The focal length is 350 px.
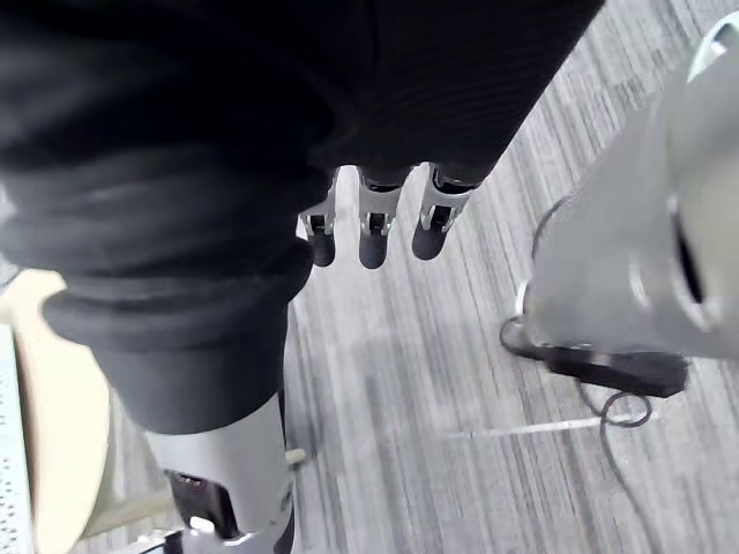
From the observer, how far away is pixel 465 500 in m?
0.603

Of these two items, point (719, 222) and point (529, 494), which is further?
point (529, 494)

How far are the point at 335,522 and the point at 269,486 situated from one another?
0.747 meters

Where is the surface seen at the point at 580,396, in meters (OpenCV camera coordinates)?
(0.344, 0.162, 0.550)

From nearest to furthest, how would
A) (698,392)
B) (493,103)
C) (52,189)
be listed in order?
(52,189), (493,103), (698,392)

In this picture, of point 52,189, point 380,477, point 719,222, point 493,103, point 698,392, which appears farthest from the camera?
point 380,477

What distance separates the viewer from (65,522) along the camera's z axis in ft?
1.162

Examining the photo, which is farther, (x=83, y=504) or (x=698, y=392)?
(x=698, y=392)

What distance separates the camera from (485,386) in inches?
24.12

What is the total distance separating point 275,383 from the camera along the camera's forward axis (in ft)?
0.221

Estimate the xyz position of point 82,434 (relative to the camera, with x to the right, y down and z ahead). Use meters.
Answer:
(-0.295, 0.151, 0.373)

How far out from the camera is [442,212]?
5.85 inches

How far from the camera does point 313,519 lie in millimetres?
714

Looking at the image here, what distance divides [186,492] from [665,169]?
0.199m

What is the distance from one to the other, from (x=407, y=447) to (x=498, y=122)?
67.0 cm

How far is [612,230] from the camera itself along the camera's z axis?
19.3 cm

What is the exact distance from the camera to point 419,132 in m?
0.068

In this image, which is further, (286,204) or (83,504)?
(83,504)

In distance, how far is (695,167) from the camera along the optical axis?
13.0 centimetres

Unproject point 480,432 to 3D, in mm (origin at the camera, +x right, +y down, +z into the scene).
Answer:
(208, 241, 607)

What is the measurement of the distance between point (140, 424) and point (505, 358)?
62.2 centimetres

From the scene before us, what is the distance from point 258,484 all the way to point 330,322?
68.3 cm

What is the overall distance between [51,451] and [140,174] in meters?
0.497
